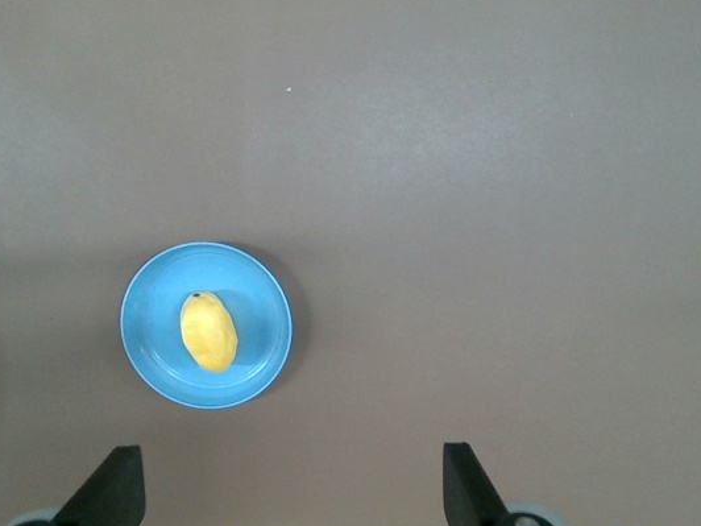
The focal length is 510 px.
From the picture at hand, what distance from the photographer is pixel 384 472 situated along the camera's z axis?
0.626m

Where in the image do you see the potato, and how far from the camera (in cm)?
[208, 330], 52.8 cm

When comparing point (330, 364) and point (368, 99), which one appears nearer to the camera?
point (368, 99)

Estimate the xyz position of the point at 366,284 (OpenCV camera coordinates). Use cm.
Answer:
(1.8, 2.4, 59.2)

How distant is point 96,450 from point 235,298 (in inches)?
10.50

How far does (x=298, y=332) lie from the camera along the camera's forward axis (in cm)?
59.8

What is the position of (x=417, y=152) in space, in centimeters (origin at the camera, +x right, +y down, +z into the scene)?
(7.3, -12.3, 57.1)

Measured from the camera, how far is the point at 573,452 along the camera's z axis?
0.628 m

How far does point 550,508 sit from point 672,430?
0.175m

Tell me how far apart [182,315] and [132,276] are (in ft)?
0.328

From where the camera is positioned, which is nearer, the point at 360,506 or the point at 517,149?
the point at 517,149

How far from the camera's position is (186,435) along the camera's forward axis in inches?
24.18

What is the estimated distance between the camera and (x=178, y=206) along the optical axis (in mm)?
574

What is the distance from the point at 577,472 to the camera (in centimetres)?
63.2

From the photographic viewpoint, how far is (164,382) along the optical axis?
1.936 ft

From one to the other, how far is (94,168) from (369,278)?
1.111 feet

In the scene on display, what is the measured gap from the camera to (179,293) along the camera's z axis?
0.583 m
